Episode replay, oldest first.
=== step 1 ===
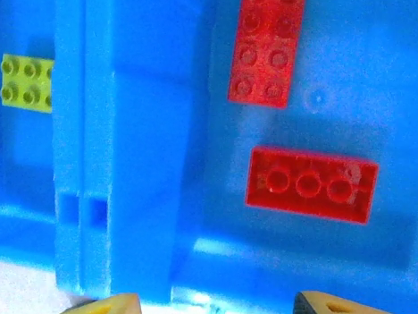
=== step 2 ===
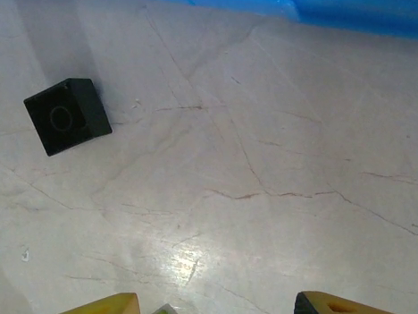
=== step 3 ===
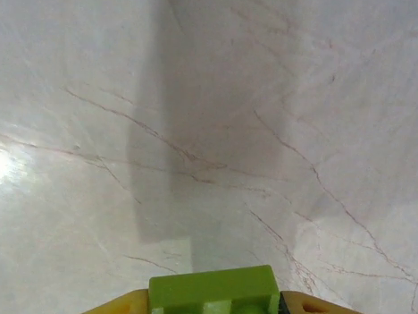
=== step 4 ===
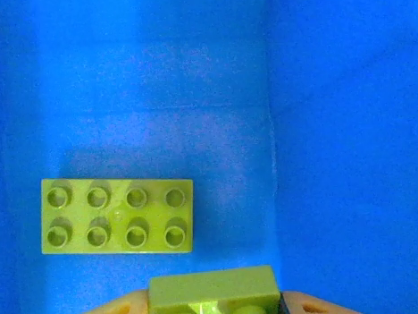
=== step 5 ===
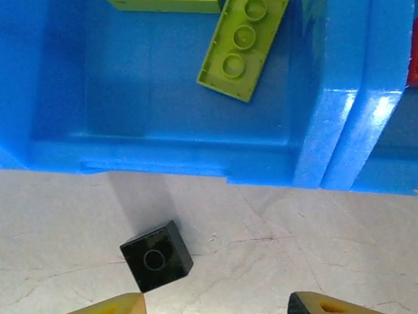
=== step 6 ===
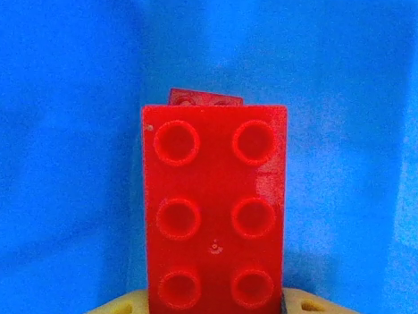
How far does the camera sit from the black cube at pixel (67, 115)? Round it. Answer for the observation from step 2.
18 cm.

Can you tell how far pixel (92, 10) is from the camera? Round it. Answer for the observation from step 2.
19 cm.

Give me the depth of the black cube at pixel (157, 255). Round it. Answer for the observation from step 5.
20 cm.

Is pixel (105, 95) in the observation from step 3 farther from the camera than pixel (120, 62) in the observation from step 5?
No.

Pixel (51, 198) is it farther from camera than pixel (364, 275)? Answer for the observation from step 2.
Yes.

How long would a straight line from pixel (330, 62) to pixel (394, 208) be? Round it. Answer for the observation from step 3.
6 cm.

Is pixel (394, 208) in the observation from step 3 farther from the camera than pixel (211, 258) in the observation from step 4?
No.

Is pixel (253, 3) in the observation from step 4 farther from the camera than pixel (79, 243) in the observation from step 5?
No.

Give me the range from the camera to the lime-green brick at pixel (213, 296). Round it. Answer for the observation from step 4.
8 cm.

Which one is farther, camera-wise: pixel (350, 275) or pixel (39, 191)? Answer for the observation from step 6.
Pixel (350, 275).

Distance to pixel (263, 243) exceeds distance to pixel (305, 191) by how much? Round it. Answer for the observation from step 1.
3 cm.

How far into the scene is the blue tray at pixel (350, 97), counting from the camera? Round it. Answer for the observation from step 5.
10 cm.

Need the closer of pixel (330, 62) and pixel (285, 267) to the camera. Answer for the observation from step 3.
Pixel (330, 62).

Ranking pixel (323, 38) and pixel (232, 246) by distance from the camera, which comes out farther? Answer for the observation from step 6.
Pixel (323, 38).

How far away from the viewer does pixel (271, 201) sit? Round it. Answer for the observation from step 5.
21 cm.

